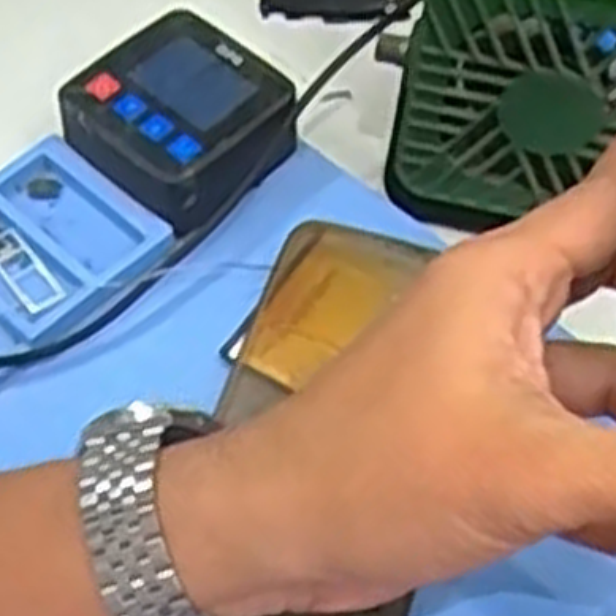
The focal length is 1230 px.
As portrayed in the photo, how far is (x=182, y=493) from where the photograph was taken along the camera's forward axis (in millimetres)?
304

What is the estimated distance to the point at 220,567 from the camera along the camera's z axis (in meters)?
0.299

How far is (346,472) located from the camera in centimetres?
28.9

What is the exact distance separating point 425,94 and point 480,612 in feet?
0.574

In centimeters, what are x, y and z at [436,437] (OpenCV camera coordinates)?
(2.9, 3.0, 28.7)

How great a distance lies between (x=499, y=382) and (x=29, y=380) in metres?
0.191

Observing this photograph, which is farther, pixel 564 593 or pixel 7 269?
pixel 7 269

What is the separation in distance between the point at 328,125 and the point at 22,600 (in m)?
0.267

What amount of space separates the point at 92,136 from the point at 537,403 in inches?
8.94

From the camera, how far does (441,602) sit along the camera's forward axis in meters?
0.382

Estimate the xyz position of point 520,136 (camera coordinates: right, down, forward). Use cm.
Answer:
(7.2, -5.8, 43.9)

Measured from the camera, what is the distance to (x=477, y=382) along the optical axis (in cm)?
29.2

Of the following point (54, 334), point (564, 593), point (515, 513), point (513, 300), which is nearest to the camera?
point (515, 513)

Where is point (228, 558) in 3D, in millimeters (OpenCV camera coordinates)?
(-19, 61, 297)

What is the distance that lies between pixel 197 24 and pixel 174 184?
0.261ft

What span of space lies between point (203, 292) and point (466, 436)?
184 mm

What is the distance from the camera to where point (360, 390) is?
299mm

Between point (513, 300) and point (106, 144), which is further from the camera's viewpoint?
point (106, 144)

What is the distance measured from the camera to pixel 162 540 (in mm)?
303

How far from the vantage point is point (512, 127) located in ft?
1.429

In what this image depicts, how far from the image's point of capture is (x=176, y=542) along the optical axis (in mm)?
301

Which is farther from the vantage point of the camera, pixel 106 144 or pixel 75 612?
pixel 106 144

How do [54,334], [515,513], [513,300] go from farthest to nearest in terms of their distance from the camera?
[54,334]
[513,300]
[515,513]
